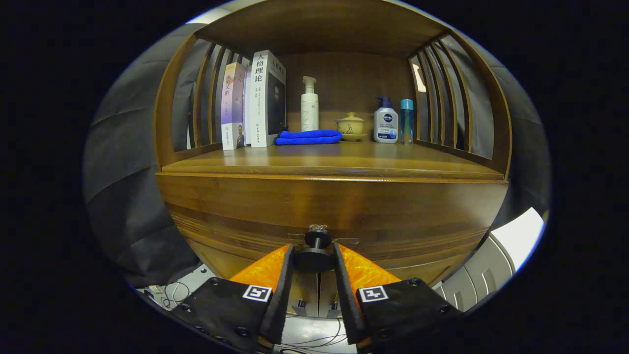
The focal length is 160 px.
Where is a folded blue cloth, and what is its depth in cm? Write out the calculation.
Pixel: (308, 137)
Edge pixels: (276, 138), (342, 136)
Span in pixels = √((342 - 276)² + (138 - 136)²) = 66 px
Physical span ≈ 13.4 cm
Depth = focal length × physical span / span in pixels = 160 × 13.4 / 66 = 32.5 cm
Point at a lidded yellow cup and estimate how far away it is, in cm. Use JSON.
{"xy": [350, 125], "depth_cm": 35.8}
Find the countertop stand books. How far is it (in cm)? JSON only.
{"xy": [255, 101], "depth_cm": 25.9}
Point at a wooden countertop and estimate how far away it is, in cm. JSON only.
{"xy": [344, 160], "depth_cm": 16.6}
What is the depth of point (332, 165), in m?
0.142
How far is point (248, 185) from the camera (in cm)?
14.7
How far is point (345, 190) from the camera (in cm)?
13.8
